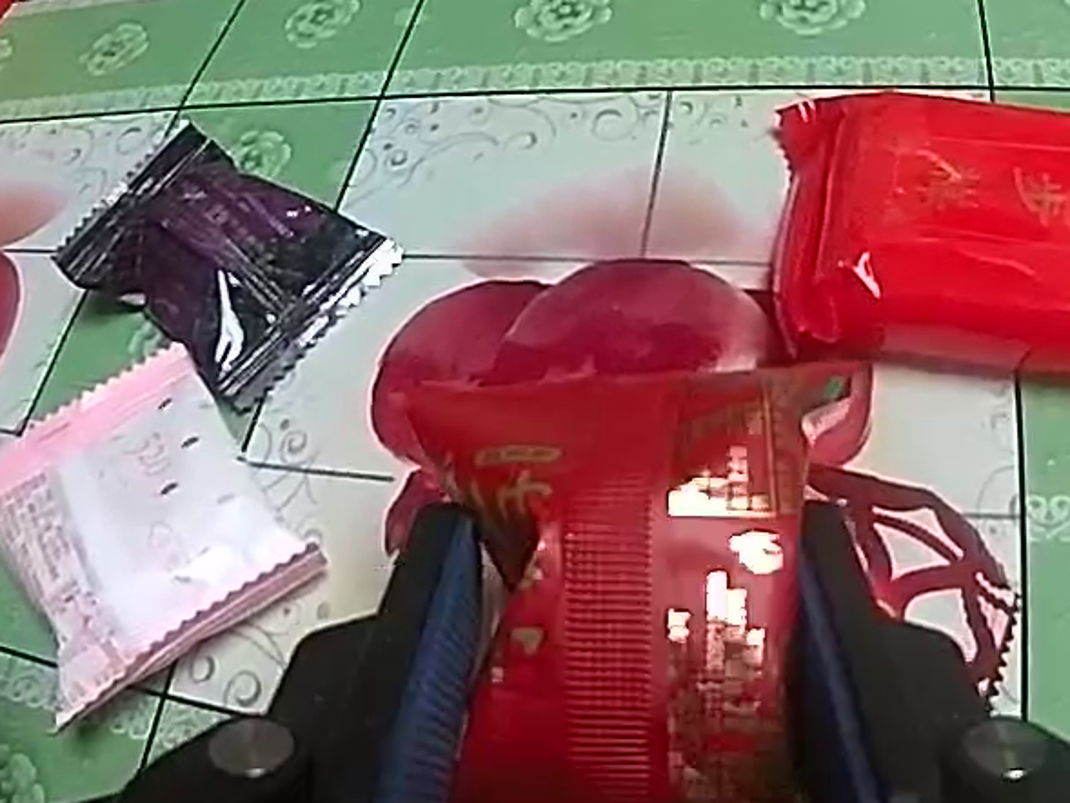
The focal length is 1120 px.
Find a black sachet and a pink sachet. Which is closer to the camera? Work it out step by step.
Black sachet: at (222, 260), depth ≈ 21.0 cm
Pink sachet: at (140, 560), depth ≈ 16.7 cm
Compare the depths: 16.7 < 21.0
Closer: pink sachet
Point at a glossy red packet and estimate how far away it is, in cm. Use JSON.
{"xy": [640, 614], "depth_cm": 10.0}
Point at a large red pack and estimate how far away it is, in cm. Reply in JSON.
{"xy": [1067, 251], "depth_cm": 17.4}
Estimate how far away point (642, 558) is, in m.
0.103
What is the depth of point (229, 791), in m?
0.073
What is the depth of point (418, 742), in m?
0.087
